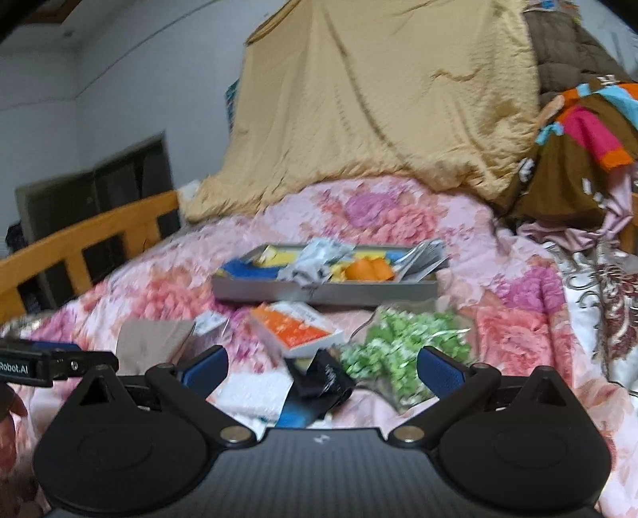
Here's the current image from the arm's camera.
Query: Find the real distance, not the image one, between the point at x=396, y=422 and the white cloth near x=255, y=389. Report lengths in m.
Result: Around 0.139 m
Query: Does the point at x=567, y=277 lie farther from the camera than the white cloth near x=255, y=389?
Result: Yes
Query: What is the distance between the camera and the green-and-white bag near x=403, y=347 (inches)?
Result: Around 11.7 in
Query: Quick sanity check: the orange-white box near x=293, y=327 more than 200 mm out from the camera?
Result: Yes
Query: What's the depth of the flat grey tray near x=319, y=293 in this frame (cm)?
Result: Around 42.5 cm
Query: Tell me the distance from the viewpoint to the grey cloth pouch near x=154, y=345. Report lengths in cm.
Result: Around 32.3 cm
